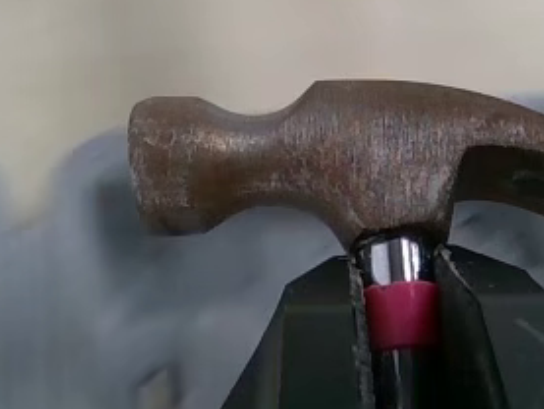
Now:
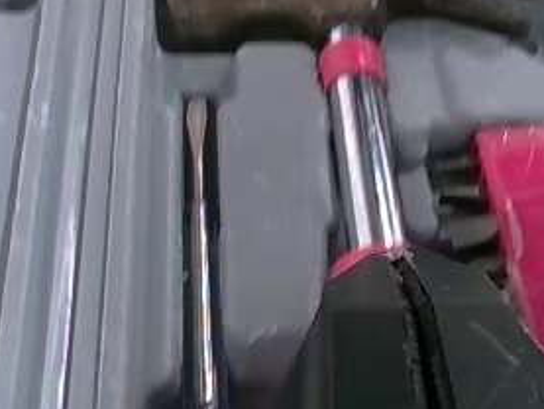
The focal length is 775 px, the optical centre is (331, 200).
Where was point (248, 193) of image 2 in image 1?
out of view
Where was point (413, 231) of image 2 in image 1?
out of view
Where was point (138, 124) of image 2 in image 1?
out of view
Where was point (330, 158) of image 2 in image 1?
out of view
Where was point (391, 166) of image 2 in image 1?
out of view
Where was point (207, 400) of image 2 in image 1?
out of view
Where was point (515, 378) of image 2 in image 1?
on the gripper
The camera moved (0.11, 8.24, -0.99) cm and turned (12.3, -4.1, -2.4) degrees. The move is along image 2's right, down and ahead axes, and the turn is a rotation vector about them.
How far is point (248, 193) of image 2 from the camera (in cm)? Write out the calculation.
Same point in image 1: out of view, so can't triangulate
Depth ≈ 13.5 cm
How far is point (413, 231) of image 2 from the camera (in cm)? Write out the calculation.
Same point in image 1: out of view, so can't triangulate
Depth ≈ 13.9 cm
